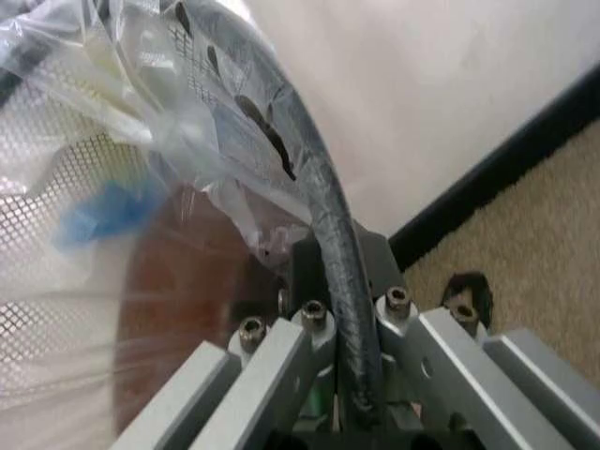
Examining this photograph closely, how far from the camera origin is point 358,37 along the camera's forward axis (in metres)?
0.330

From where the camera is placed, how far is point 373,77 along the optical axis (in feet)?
1.136

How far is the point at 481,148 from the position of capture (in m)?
0.387

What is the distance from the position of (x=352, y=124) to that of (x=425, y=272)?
0.623 feet

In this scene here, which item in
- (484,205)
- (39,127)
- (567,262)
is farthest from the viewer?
(484,205)

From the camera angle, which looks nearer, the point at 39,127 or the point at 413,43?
the point at 39,127

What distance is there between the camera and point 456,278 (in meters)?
0.390

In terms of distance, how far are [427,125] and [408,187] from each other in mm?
63

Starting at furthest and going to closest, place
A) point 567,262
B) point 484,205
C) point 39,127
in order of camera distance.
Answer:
point 484,205 > point 567,262 > point 39,127

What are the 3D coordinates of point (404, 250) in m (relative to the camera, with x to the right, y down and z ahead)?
(0.155, 0.025, 0.437)

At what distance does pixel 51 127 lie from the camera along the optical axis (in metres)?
0.151

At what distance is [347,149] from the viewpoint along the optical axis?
0.378 meters

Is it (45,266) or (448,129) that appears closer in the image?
(45,266)

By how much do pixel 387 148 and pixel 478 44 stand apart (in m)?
0.128

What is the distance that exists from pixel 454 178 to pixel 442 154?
35 mm

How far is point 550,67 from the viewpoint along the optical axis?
1.156 ft

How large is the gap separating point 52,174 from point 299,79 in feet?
0.809

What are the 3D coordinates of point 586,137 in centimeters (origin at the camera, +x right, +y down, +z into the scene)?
(35.3, -8.3, 36.7)

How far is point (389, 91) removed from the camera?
1.159 ft

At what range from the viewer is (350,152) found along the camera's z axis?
379 millimetres

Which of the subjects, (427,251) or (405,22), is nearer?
(405,22)

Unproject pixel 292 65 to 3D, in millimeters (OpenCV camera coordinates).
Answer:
(-4, -135, 336)

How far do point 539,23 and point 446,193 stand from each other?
0.168 metres
